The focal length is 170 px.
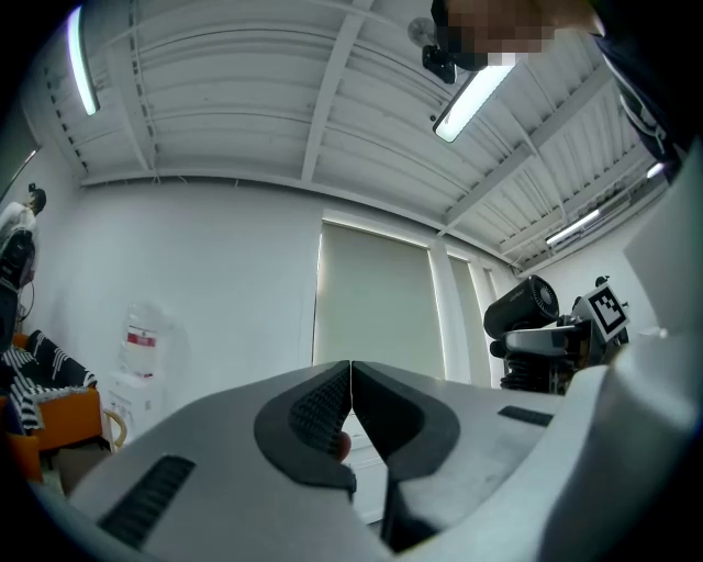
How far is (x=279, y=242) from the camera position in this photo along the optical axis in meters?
1.425

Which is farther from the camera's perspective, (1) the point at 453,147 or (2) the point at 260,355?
(1) the point at 453,147

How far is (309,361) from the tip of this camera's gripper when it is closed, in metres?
1.218

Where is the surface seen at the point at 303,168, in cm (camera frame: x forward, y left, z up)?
(144.7, 49.3, 115.0)

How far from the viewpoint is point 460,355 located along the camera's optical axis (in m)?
1.773

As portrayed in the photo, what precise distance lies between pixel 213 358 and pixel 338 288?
122.9 centimetres

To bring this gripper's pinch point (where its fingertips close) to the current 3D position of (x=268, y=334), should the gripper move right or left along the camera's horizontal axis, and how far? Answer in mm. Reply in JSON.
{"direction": "left", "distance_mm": 626}

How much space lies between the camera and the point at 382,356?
1.566 meters

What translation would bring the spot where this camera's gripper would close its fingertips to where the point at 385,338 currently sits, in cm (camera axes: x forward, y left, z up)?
(153.5, -32.7, -53.4)

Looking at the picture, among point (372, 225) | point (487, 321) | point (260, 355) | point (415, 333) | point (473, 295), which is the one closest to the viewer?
point (487, 321)

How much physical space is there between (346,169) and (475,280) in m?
2.885

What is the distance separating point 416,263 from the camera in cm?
224.5

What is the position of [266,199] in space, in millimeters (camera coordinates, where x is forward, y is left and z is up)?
(1549, 921, 888)

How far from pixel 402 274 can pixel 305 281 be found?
124.1 cm

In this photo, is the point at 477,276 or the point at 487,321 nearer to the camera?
the point at 487,321

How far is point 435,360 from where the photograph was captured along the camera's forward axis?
177.5 centimetres

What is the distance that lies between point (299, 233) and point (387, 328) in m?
1.323

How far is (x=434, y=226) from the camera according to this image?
2239 millimetres

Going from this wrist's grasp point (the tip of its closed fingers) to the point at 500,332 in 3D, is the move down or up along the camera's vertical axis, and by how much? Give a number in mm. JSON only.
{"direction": "down", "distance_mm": 29}

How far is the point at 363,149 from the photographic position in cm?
144.3

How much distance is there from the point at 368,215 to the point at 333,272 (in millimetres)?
885

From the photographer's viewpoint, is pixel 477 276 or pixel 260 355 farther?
pixel 477 276

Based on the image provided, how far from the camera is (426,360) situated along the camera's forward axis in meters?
1.733

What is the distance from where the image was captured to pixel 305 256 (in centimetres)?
147.1

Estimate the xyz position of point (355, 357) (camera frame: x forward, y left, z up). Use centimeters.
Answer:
(146.6, -2.6, -70.4)

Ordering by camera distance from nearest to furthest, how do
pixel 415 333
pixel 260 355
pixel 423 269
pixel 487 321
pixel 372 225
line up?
pixel 487 321 < pixel 260 355 < pixel 415 333 < pixel 372 225 < pixel 423 269

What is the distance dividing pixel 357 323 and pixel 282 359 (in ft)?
2.531
